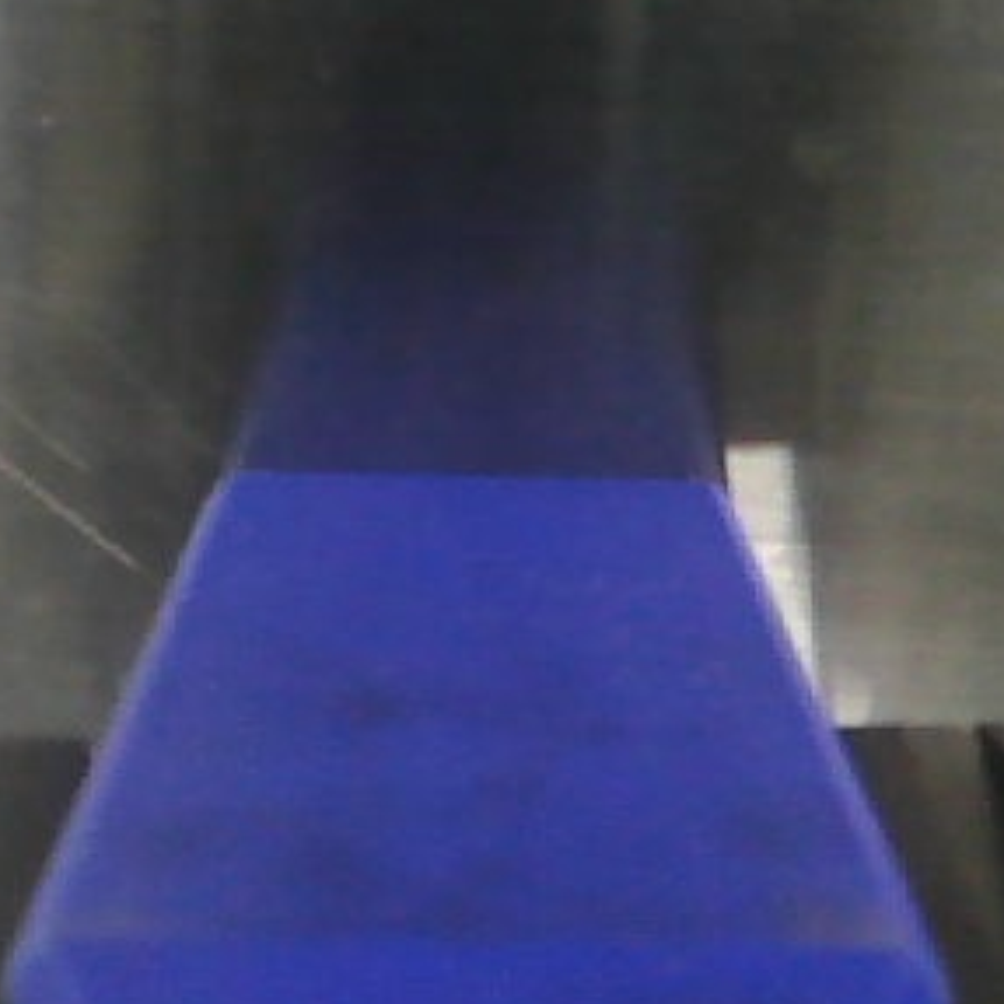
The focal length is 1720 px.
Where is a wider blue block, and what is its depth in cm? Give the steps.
Pixel: (474, 935)
Endpoints: (50, 874), (893, 874)
Span in the image = 893 - 50 = 843 px
Real span ≈ 3.8 cm
Distance = focal length × real span / span in the image = 1720 × 3.8 / 843 = 7.8 cm
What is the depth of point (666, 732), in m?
0.09
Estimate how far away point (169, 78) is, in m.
0.13
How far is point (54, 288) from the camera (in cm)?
13.8
